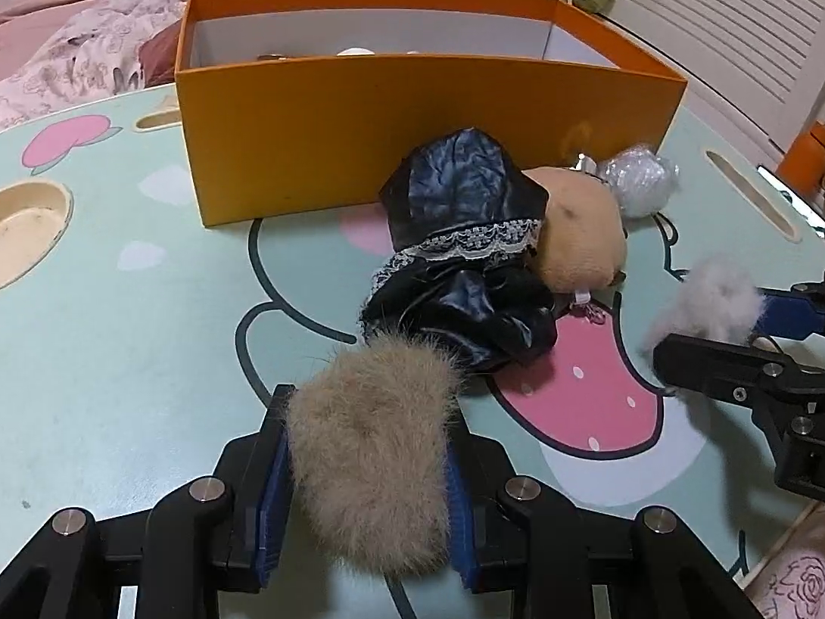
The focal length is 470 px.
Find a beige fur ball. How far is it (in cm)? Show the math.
Pixel: (368, 423)
Endpoints: (289, 445), (445, 458)
Apparent size = sqrt((445 - 289)^2 + (458 - 445)^2) = 157 px
Real size ≈ 3.1 cm
Depth = focal length * real size / apparent size = 470 * 3.1 / 157 = 9.3 cm
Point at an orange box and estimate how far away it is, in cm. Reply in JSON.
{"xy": [309, 129], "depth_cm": 15.4}
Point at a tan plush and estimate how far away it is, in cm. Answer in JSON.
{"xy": [583, 245], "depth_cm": 14.5}
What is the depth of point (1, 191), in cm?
18.7
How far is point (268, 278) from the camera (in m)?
0.161
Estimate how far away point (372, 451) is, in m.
0.087
